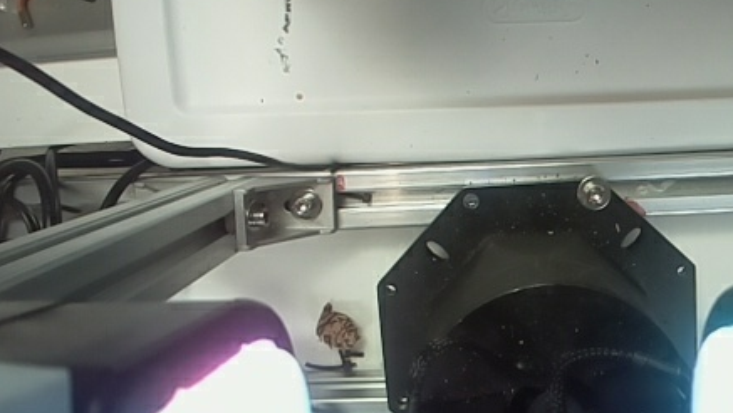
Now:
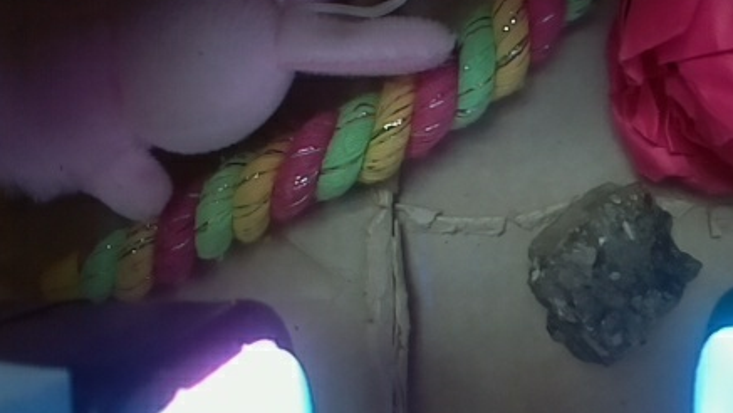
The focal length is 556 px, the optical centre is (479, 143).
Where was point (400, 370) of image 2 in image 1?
out of view
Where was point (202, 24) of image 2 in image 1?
out of view
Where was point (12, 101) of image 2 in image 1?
out of view
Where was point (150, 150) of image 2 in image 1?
out of view
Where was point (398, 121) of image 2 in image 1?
out of view
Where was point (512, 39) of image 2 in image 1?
out of view
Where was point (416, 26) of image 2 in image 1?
out of view
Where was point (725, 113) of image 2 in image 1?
out of view
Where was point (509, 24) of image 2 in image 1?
out of view
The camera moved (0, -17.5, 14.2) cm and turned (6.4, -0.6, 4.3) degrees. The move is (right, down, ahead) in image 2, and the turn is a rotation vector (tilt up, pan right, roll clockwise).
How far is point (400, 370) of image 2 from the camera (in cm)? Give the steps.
Match in image 1: out of view, so can't triangulate
Estimated depth ≈ 13.2 cm
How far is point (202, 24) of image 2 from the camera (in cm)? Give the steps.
Match in image 1: out of view, so can't triangulate
Estimated depth ≈ 9.8 cm
